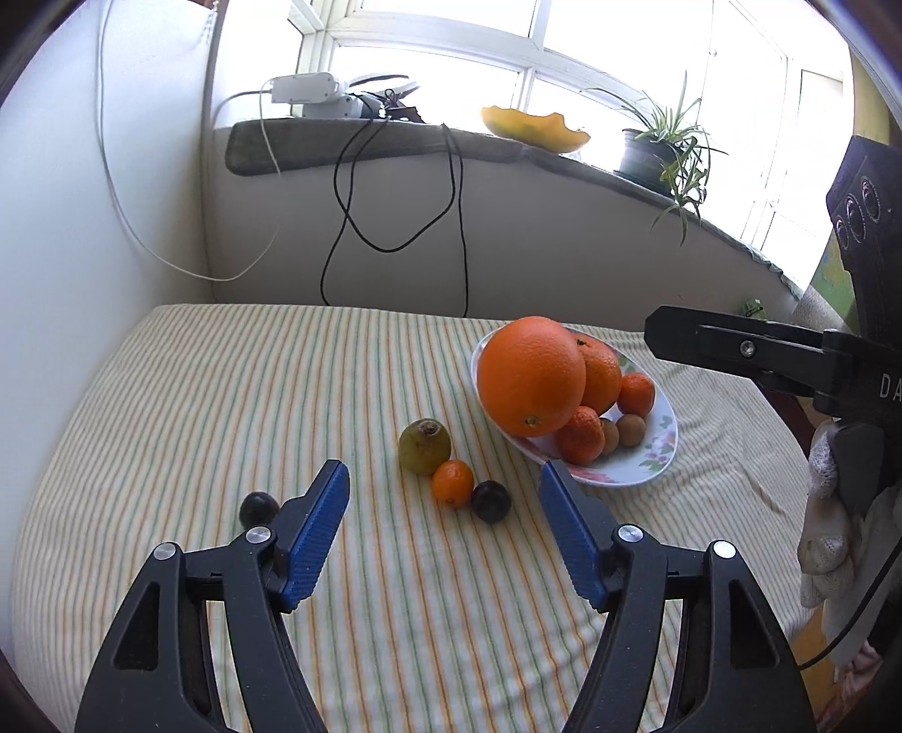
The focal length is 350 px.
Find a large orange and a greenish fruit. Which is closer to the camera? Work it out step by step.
Large orange: at (530, 372), depth ≈ 17.4 cm
Greenish fruit: at (424, 444), depth ≈ 19.9 cm
Comparison: 17.4 < 19.9
Closer to the camera: large orange
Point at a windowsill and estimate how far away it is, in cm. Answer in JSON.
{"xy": [302, 144], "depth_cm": 36.0}
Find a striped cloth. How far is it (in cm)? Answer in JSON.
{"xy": [437, 619], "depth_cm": 14.0}
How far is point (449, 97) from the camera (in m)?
0.92
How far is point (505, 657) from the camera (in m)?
0.13
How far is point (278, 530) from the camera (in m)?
0.07
